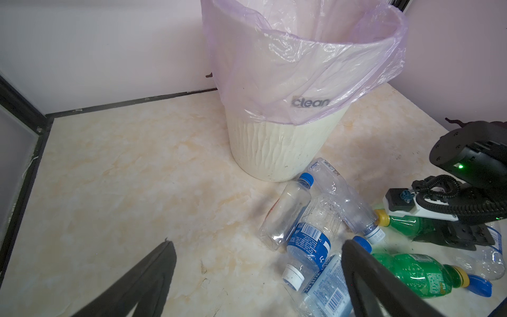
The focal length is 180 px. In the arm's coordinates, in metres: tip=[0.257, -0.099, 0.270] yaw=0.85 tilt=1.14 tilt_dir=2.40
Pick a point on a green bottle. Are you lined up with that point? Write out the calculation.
Green bottle: at (428, 278)
Where the gripper would land if lowered straight down: (245, 287)
Gap right in the picture ≈ 0.283 m
Gap up in the picture ≈ 0.008 m
Picture right, in the arm's axes = (cos(yaw), sin(yaw)) = (cos(0.85), sin(0.85)) = (0.660, 0.751)
Picture up, in the arm's axes = (-sin(yaw), cos(yaw)) = (-0.751, 0.660)
Move = gap right × picture right + gap up × picture up = 0.283 × (0.660, 0.751) + 0.008 × (-0.751, 0.660) = (0.181, 0.218) m
Goal = tip + move = (0.257, -0.099) + (0.181, 0.218) = (0.438, 0.119) m
Distance to move = √(0.181² + 0.218²) = 0.283 m
Lined up (within 0.02 m)? 0.283 ≥ 0.02, so no
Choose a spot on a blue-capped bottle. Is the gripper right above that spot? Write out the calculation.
Blue-capped bottle: at (284, 215)
Where the gripper would land if lowered straight down: (245, 287)
Gap right in the picture ≈ 0.065 m
Gap up in the picture ≈ 0.097 m
Picture right, in the arm's axes = (cos(yaw), sin(yaw)) = (cos(0.85), sin(0.85)) = (0.660, 0.751)
Picture up, in the arm's axes = (-sin(yaw), cos(yaw)) = (-0.751, 0.660)
Move = gap right × picture right + gap up × picture up = 0.065 × (0.660, 0.751) + 0.097 × (-0.751, 0.660) = (-0.030, 0.113) m
Goal = tip + move = (0.257, -0.099) + (-0.030, 0.113) = (0.227, 0.014) m
Distance to move = √((-0.030)² + 0.113²) = 0.117 m
Lined up (within 0.02 m)? 0.117 ≥ 0.02, so no
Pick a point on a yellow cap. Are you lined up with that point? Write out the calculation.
Yellow cap: at (383, 221)
Where the gripper would land if lowered straight down: (245, 287)
Gap right in the picture ≈ 0.251 m
Gap up in the picture ≈ 0.090 m
Picture right, in the arm's axes = (cos(yaw), sin(yaw)) = (cos(0.85), sin(0.85)) = (0.660, 0.751)
Picture up, in the arm's axes = (-sin(yaw), cos(yaw)) = (-0.751, 0.660)
Move = gap right × picture right + gap up × picture up = 0.251 × (0.660, 0.751) + 0.090 × (-0.751, 0.660) = (0.098, 0.248) m
Goal = tip + move = (0.257, -0.099) + (0.098, 0.248) = (0.355, 0.149) m
Distance to move = √(0.098² + 0.248²) = 0.267 m
Lined up (within 0.02 m)? 0.267 ≥ 0.02, so no
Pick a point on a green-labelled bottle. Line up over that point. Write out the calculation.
Green-labelled bottle: at (412, 226)
Where the gripper would land if lowered straight down: (245, 287)
Gap right in the picture ≈ 0.301 m
Gap up in the picture ≈ 0.081 m
Picture right, in the arm's axes = (cos(yaw), sin(yaw)) = (cos(0.85), sin(0.85)) = (0.660, 0.751)
Picture up, in the arm's axes = (-sin(yaw), cos(yaw)) = (-0.751, 0.660)
Move = gap right × picture right + gap up × picture up = 0.301 × (0.660, 0.751) + 0.081 × (-0.751, 0.660) = (0.138, 0.280) m
Goal = tip + move = (0.257, -0.099) + (0.138, 0.280) = (0.395, 0.181) m
Distance to move = √(0.138² + 0.280²) = 0.312 m
Already lined up (within 0.02 m)? 0.312 ≥ 0.02, so no
